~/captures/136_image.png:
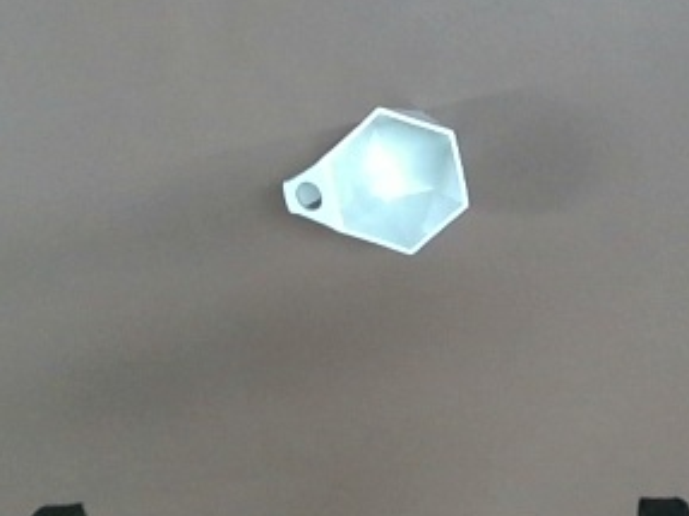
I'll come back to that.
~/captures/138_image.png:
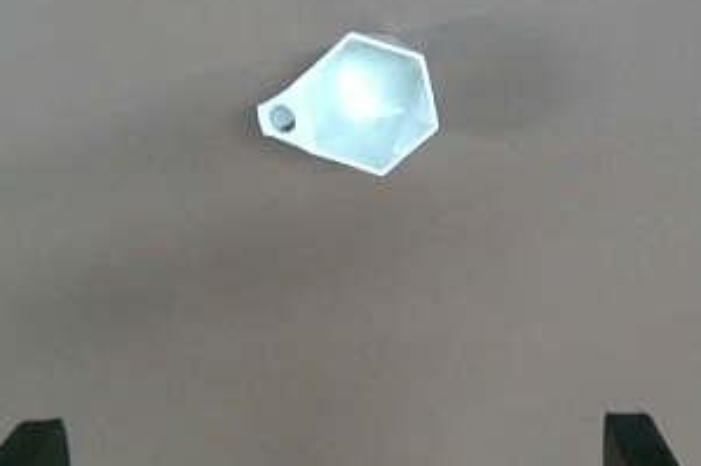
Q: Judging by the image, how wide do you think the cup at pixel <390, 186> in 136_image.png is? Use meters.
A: About 0.101 metres.
